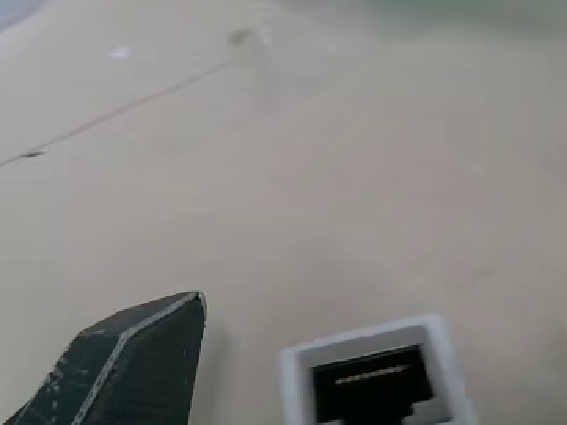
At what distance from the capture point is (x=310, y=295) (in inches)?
4.85

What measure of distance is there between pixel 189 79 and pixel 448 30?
85 millimetres

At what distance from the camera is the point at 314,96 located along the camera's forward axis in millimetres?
186

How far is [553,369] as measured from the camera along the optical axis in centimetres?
9.7

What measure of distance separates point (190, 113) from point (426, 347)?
135 mm

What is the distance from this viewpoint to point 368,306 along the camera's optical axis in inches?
4.63

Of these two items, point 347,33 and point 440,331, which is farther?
point 347,33

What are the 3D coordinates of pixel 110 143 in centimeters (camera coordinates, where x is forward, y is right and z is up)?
(18.9, -4.9, 2.0)

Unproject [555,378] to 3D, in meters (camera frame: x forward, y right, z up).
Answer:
(0.096, 0.045, -0.027)

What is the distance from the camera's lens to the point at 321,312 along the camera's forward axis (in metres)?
0.119

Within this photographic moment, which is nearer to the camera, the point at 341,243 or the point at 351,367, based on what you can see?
the point at 351,367

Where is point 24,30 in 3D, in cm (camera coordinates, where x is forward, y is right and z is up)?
(27.0, -10.3, 7.2)

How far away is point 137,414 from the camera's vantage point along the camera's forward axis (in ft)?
0.243

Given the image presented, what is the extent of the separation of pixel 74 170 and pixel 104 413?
0.128 m

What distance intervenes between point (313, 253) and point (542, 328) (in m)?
0.050

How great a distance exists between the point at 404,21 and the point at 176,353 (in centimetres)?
15.8

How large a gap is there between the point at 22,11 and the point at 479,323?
0.252 meters

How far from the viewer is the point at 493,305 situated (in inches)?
4.36

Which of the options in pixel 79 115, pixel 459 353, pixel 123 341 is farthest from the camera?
pixel 79 115

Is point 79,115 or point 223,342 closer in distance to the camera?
point 223,342

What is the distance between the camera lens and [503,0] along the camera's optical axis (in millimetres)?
207

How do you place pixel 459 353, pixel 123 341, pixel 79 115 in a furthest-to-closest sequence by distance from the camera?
pixel 79 115 → pixel 459 353 → pixel 123 341

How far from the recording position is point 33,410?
0.213ft
